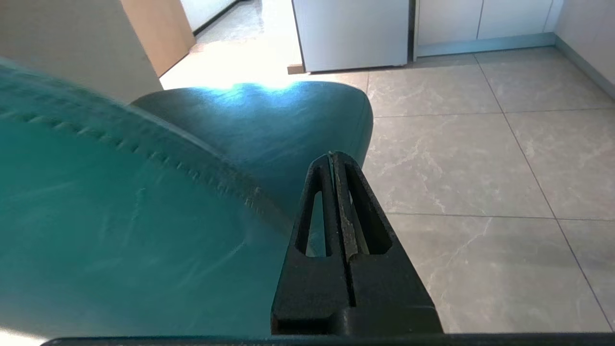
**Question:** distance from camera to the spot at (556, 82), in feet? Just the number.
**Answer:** 4.7

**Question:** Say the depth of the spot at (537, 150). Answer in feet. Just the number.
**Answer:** 3.7

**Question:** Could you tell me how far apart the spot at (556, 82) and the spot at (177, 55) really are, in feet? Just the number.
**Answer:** 8.5

